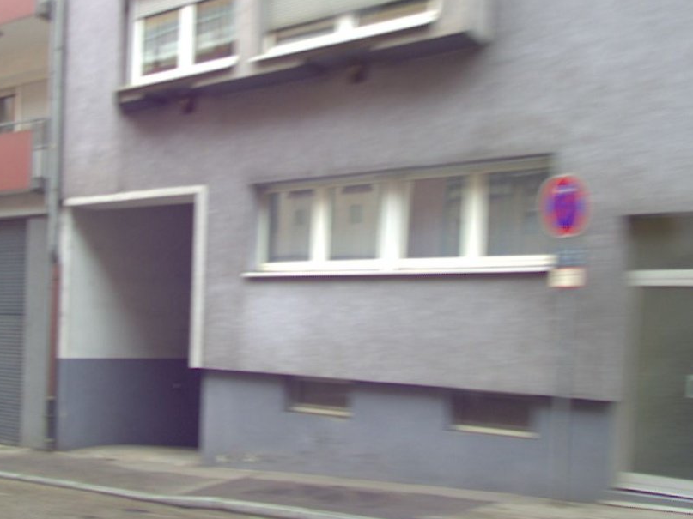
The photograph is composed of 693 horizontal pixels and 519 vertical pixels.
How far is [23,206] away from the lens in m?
13.8

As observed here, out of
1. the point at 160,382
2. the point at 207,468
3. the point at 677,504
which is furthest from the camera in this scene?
the point at 160,382

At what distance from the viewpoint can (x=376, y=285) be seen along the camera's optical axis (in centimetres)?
1018

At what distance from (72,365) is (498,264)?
7069 millimetres

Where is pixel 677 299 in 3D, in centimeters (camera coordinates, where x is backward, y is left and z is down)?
(-863, -308, 39)

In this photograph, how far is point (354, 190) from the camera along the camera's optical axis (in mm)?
11234

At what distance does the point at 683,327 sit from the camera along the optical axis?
8610mm

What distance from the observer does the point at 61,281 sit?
13206mm

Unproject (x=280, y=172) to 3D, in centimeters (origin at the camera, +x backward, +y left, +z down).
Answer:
(-1108, 87, -107)

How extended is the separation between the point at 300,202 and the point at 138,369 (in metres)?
4.85

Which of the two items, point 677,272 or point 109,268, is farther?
point 109,268

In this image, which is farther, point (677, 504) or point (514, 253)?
point (514, 253)

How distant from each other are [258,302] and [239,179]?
162 centimetres

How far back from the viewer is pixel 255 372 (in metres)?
11.1

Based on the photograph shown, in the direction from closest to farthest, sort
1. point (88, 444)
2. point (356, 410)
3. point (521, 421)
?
point (521, 421)
point (356, 410)
point (88, 444)

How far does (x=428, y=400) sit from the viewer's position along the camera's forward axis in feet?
32.3

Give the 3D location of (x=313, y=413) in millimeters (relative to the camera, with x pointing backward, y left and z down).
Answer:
(-10710, 433, 1878)

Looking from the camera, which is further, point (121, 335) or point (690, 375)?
point (121, 335)

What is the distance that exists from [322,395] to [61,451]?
4.84 m

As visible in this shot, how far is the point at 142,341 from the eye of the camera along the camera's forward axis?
47.8 feet

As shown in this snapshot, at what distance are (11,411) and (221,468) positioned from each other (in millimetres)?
4860

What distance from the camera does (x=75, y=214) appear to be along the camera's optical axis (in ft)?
43.8

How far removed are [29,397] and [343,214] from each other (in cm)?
625
